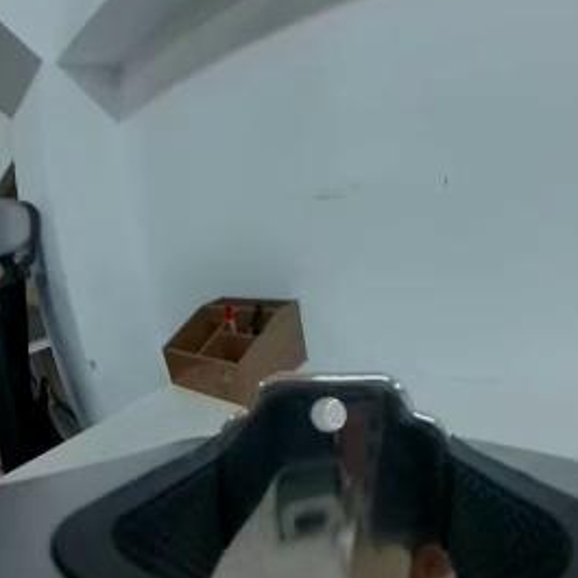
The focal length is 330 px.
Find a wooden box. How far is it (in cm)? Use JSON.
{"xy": [210, 358], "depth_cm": 46.9}
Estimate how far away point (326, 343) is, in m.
0.559
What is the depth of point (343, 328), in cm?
53.4
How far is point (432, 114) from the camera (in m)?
0.388
